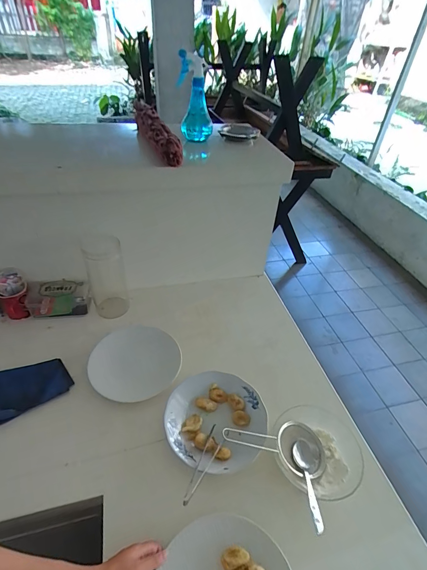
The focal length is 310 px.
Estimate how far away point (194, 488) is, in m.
0.53
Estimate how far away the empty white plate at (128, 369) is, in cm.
69.4
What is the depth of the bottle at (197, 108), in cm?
77.0
